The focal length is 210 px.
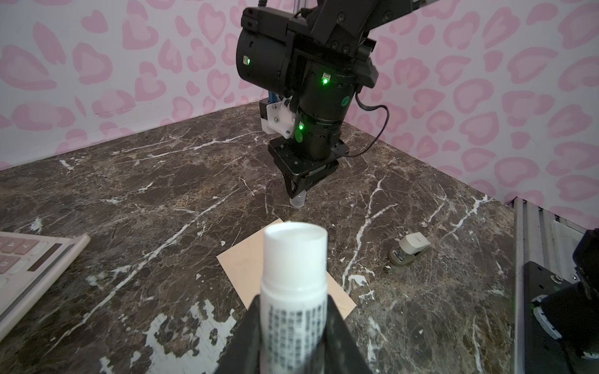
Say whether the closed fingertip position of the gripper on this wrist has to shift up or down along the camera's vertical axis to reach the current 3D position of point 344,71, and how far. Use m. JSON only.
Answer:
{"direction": "up", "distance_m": 0.151}

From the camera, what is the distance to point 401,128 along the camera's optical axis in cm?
61.8

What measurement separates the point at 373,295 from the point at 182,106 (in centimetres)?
58.3

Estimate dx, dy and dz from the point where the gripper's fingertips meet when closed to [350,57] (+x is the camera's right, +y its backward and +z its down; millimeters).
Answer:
(55, -98, -162)

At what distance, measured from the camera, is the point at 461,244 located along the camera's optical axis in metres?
0.37

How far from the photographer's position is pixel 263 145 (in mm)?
503

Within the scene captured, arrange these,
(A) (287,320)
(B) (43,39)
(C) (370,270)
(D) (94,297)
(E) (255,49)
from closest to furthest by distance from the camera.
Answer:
(A) (287,320)
(E) (255,49)
(D) (94,297)
(C) (370,270)
(B) (43,39)

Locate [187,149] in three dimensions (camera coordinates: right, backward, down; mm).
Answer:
(-222, -450, -74)

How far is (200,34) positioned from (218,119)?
185 mm

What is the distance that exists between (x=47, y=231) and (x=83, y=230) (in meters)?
0.04

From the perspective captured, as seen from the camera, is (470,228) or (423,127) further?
(423,127)

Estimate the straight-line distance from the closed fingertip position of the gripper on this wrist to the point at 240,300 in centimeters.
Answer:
19.2

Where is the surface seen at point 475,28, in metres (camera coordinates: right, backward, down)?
(0.394, -0.447, -0.315)

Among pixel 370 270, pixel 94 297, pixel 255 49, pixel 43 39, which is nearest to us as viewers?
pixel 255 49

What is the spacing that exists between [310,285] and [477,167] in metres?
0.67

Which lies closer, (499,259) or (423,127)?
(499,259)

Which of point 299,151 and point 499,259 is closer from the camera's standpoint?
point 299,151

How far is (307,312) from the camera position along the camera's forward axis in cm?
6.8

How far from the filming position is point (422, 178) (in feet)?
1.64

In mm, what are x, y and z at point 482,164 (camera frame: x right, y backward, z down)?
(480, -525, -53)

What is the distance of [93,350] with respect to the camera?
0.679ft

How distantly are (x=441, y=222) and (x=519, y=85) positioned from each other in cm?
32.5

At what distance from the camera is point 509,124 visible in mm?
469

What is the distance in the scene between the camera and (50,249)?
0.797ft

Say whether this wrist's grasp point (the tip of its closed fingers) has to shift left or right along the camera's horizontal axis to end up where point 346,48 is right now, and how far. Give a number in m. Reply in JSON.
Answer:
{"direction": "right", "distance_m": 0.047}

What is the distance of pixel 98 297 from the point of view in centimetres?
23.9

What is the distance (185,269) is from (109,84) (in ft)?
1.32
